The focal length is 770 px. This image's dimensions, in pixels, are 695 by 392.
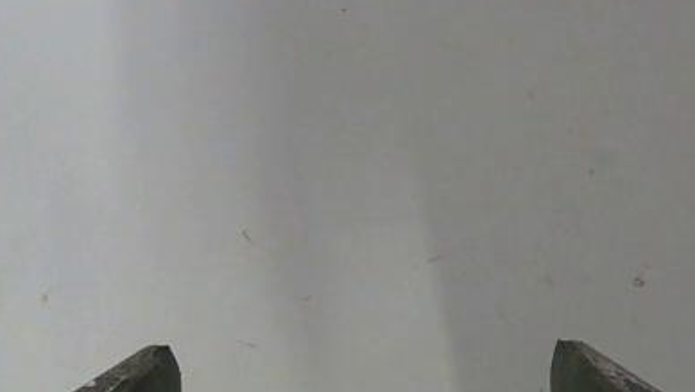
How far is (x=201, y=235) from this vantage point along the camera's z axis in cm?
29.3

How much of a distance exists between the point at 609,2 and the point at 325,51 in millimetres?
123

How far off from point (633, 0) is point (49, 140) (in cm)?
25.0

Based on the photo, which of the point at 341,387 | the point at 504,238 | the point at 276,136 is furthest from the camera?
the point at 276,136

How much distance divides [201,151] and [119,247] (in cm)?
5.0

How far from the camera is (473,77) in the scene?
0.319 meters

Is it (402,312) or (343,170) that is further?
(343,170)

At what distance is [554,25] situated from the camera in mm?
330

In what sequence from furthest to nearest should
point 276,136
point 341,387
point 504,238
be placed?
point 276,136, point 504,238, point 341,387

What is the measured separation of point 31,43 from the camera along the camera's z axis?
33.6cm

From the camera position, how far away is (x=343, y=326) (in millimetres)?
274

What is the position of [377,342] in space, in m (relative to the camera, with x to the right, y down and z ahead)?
(0.011, 0.052, 0.271)

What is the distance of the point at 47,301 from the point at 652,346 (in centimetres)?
21.9

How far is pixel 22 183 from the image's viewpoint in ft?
1.004

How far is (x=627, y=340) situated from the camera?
0.876 feet

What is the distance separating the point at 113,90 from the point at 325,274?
12.0 cm

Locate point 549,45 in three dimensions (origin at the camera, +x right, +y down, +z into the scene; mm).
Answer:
(84, -62, 325)

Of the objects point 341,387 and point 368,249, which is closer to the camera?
point 341,387

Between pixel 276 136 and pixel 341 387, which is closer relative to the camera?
pixel 341 387

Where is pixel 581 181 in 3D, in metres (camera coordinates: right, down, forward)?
(0.090, -0.005, 0.296)

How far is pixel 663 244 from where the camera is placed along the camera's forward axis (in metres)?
0.283

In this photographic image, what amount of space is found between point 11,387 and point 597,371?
0.221 m

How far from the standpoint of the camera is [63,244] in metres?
0.294
